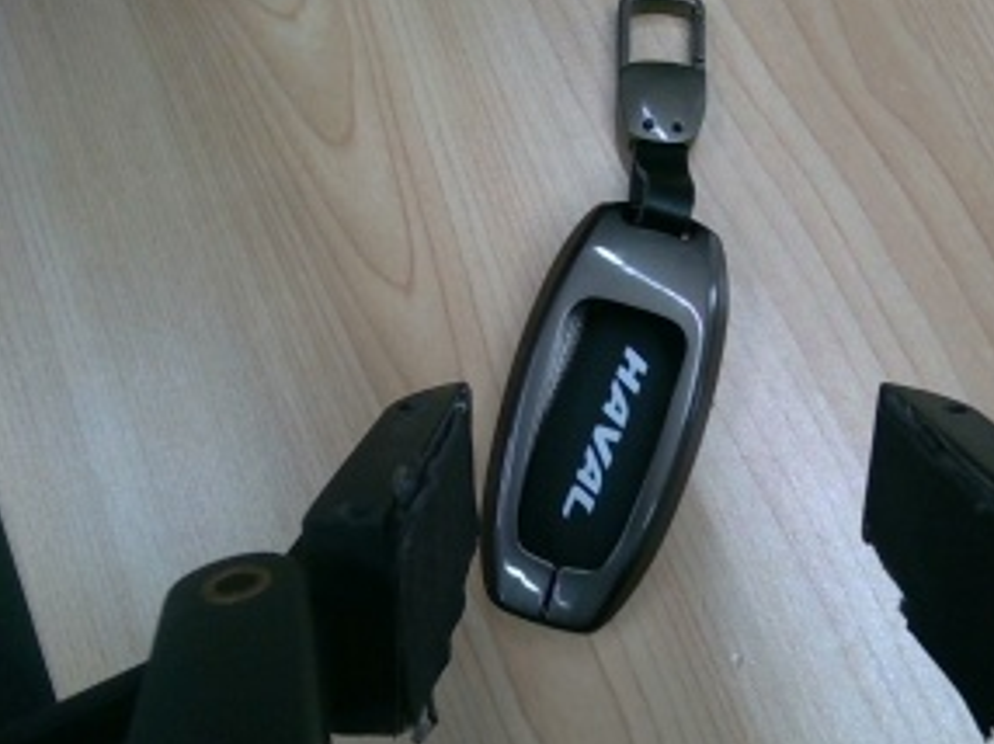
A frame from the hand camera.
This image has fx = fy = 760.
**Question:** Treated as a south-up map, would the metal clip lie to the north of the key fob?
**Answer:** No.

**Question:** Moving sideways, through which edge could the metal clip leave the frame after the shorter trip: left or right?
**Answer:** Right.

